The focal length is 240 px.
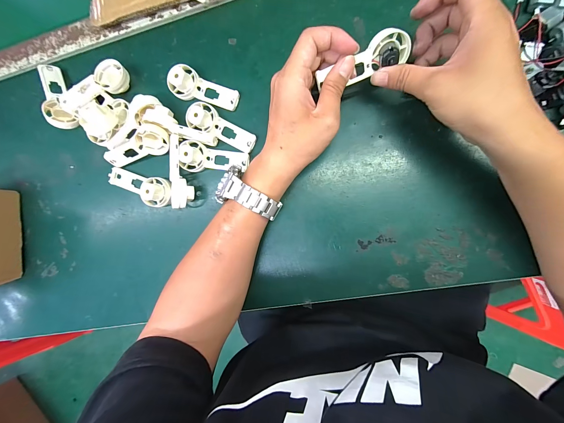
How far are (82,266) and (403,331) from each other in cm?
48.7

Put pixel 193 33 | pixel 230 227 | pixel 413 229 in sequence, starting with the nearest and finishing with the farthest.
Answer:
1. pixel 230 227
2. pixel 413 229
3. pixel 193 33

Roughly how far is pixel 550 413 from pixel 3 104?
0.742 meters

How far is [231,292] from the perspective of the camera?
0.897 ft

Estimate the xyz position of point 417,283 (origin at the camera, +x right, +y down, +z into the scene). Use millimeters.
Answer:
(163, 87, 291)

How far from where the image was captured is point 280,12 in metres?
0.302

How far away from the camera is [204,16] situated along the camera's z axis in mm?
320

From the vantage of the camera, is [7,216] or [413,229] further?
[7,216]

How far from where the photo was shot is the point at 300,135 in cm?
23.6

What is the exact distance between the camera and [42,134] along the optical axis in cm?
36.1

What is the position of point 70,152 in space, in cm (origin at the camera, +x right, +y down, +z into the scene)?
(-31.0, -8.6, 35.7)

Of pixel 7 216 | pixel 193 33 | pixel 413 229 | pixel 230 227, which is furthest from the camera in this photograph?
pixel 7 216

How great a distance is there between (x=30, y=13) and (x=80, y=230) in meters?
0.929

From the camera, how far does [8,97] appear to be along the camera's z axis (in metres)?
0.381

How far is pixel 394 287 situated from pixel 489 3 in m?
0.275

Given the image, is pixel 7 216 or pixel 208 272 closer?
pixel 208 272

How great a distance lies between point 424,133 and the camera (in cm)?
28.3

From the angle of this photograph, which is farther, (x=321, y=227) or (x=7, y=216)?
(x=7, y=216)

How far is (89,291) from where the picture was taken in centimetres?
36.6

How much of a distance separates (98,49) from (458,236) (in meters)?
0.538

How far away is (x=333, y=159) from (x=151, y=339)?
0.282 m

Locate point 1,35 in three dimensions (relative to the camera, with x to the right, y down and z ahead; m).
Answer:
(-0.864, -0.543, 0.752)

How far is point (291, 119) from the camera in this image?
0.230 meters
